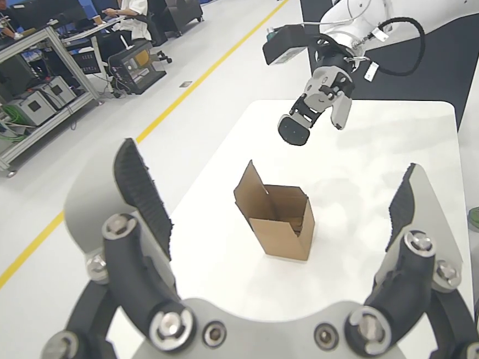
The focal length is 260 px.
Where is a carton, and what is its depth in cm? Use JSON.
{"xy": [277, 212], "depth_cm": 50.8}
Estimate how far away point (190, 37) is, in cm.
420.4
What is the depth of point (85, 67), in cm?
293.0
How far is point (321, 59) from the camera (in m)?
0.42
